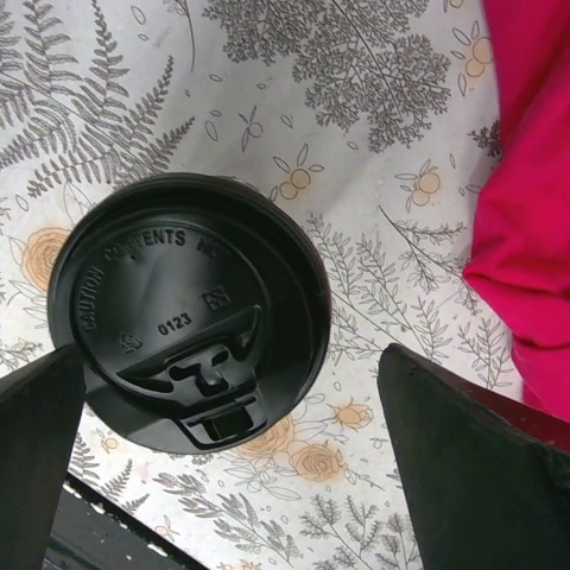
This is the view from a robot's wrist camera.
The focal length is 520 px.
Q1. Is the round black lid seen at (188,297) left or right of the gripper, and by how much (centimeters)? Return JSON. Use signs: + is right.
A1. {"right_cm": -1.2}

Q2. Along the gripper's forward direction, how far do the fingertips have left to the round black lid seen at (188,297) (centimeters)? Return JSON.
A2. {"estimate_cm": 1.2}

